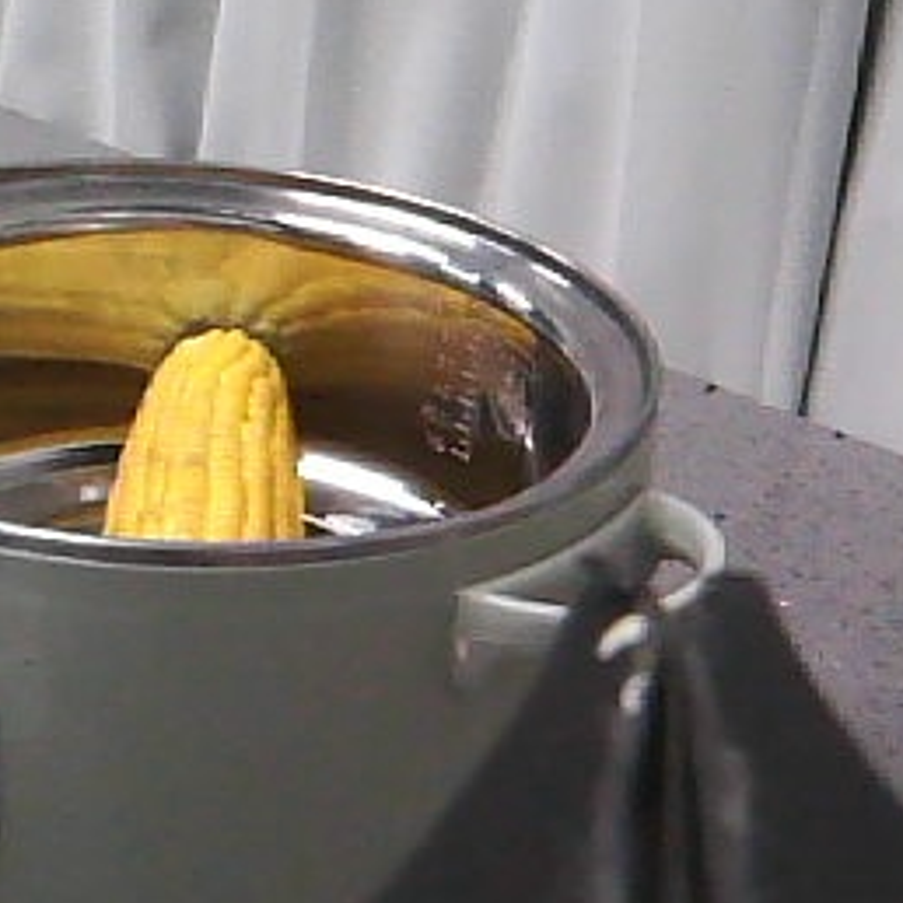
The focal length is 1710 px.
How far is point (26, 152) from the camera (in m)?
0.912
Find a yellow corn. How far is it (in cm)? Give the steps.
Location: (204, 435)
Opposite edges: (127, 434), (295, 434)
Apparent size = 295 - 127 = 168 px
Real size ≈ 4.4 cm
Depth = focal length * real size / apparent size = 1710 * 4.4 / 168 = 44.8 cm
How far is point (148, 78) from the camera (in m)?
0.952
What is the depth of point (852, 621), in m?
0.617
